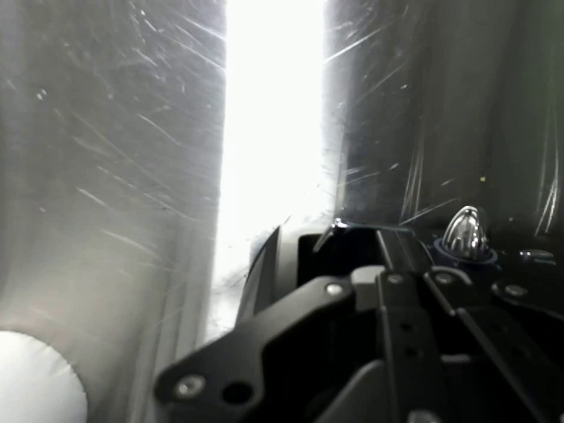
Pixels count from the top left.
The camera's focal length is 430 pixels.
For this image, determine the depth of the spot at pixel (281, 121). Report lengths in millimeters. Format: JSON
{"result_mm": 216}

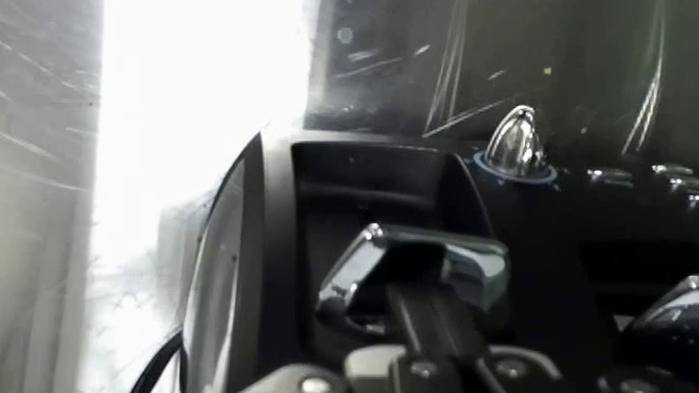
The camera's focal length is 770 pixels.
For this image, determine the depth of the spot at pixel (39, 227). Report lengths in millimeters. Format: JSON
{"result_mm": 290}

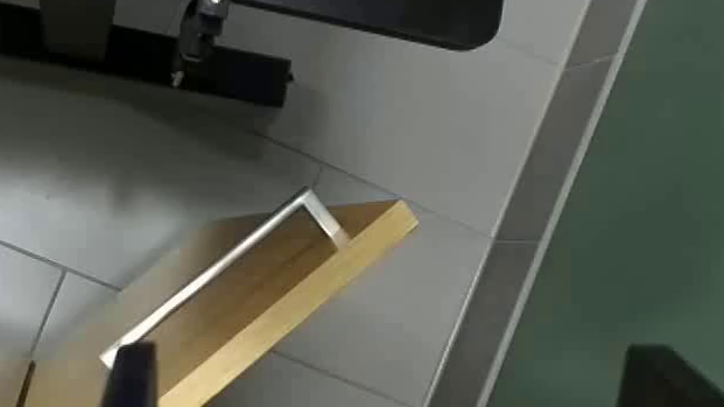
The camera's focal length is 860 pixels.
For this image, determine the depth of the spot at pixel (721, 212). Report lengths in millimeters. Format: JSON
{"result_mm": 1137}

